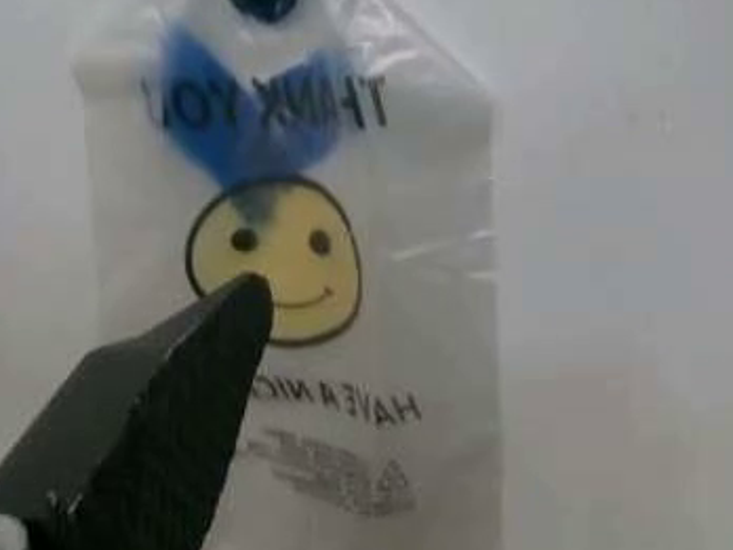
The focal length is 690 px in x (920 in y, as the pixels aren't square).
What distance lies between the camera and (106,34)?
47.2 centimetres

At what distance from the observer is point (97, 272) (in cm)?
50.9

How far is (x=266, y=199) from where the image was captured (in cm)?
46.2

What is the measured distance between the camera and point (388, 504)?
479 mm

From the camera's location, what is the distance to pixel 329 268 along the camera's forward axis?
1.504 ft

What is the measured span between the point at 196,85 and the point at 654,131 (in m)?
0.287

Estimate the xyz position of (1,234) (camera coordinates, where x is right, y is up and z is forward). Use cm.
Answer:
(-25.1, 2.1, 52.5)

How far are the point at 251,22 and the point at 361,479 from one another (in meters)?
0.237

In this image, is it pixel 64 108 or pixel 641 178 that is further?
pixel 64 108

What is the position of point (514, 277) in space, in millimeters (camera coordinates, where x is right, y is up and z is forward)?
(94, -1, 424)

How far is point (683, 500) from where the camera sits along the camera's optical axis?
419mm

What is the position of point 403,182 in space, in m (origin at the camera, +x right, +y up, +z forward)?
(0.024, 0.044, 0.433)

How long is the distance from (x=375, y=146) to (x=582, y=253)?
0.453 feet

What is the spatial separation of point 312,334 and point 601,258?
7.64 inches

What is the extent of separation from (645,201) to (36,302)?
423mm

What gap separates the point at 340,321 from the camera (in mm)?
463

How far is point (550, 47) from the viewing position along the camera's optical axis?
39.2 cm

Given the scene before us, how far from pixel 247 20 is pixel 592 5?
21.2cm

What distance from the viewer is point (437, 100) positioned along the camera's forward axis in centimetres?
41.7

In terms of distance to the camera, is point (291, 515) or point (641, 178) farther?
point (291, 515)

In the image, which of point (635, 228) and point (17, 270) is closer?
point (635, 228)
